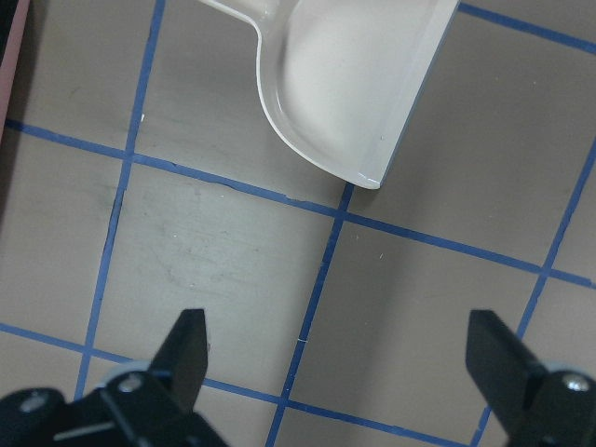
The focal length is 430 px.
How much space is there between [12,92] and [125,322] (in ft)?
0.901

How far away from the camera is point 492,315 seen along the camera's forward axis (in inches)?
5.32

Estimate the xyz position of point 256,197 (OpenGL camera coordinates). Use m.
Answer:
(-0.050, 0.027, -0.471)

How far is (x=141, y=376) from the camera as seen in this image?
100 millimetres

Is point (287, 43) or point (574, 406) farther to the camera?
point (287, 43)

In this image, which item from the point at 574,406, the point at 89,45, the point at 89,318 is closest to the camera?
the point at 574,406

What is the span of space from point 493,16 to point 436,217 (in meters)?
0.222

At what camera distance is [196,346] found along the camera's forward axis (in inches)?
4.99

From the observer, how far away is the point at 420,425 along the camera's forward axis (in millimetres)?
496

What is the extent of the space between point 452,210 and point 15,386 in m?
0.528

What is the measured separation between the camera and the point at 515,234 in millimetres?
475

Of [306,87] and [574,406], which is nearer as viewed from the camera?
[574,406]

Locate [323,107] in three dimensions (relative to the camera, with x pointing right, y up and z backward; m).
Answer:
(0.023, 0.123, -0.461)

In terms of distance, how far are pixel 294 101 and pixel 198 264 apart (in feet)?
0.677

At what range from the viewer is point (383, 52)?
45.7cm

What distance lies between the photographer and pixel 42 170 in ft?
1.515

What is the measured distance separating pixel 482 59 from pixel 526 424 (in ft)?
1.489

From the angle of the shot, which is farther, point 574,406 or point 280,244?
point 280,244

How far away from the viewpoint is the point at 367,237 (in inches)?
18.72

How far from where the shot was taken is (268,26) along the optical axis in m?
0.452

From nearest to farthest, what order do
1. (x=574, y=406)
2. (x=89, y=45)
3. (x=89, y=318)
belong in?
(x=574, y=406)
(x=89, y=45)
(x=89, y=318)

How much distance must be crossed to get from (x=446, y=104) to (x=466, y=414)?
0.352 meters

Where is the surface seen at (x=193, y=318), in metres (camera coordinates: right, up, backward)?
(-0.033, -0.029, -0.132)
